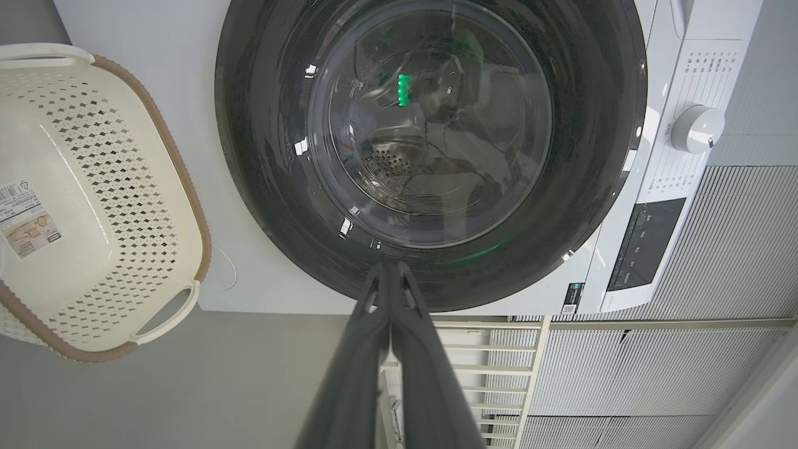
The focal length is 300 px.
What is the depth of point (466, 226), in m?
0.394
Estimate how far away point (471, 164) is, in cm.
37.1
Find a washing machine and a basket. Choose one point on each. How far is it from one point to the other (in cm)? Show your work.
Washing machine: pixel (469, 139), depth ~ 36.1 cm
Basket: pixel (106, 242), depth ~ 39.3 cm
Gap across the image ~ 49.4 cm
Depth gap = 39.3 - 36.1 = 3.2 cm
Distance = sqrt(gap across the image**2 + depth gap**2) = sqrt(49.4**2 + 3.2**2) = 49.5 cm
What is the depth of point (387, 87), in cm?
35.0
